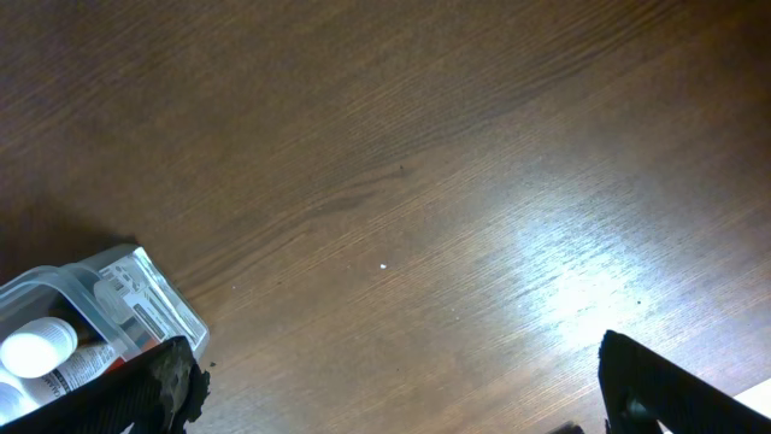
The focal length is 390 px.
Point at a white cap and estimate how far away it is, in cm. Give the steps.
Pixel: (41, 344)
Edges: (24, 325), (53, 368)
Size in the image = √((53 − 24)² + (368 − 325)²) = 52 px
True size ≈ 2.9 cm
Distance = focal length × true size ÷ size in the image = 390 × 2.9 ÷ 52 = 21.8 cm
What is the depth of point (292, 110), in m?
0.31
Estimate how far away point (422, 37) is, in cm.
30.4
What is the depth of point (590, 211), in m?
0.35
